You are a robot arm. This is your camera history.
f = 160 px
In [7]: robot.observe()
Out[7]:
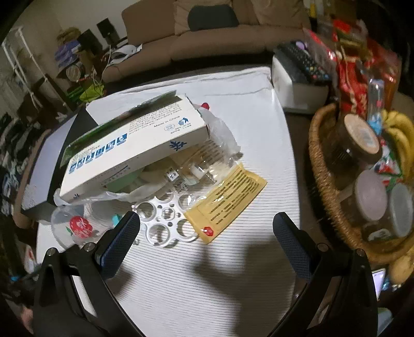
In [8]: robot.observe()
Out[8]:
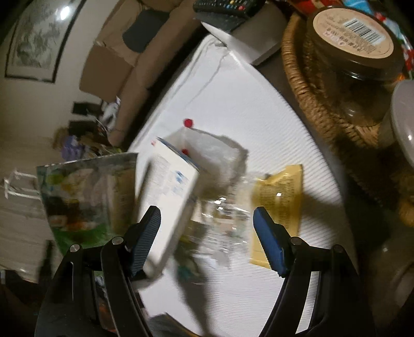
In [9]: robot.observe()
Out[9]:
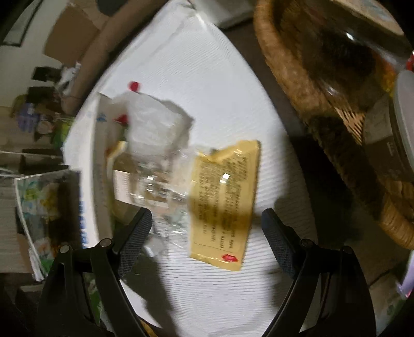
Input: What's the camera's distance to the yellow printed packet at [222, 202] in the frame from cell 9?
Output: About 0.156 metres.
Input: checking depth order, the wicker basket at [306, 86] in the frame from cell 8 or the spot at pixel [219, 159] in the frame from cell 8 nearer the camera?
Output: The wicker basket at [306, 86] in the frame from cell 8.
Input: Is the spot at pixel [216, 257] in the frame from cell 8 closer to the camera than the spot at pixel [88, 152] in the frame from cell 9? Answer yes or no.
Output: No.
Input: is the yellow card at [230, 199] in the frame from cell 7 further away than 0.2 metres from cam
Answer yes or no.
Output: Yes.
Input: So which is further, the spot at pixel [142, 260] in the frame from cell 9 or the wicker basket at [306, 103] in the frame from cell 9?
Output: The spot at pixel [142, 260] in the frame from cell 9.
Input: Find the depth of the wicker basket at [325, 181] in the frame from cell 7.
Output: About 0.164 metres.
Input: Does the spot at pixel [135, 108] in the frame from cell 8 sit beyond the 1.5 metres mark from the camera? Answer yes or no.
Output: No.
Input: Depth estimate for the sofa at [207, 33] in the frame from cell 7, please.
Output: About 0.874 metres.
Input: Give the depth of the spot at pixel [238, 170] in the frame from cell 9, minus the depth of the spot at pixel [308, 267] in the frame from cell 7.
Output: 0.096 metres.
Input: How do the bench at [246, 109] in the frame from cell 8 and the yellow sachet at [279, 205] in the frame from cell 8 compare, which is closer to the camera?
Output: The yellow sachet.
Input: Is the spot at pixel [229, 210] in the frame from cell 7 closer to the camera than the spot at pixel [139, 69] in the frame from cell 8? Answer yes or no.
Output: Yes.
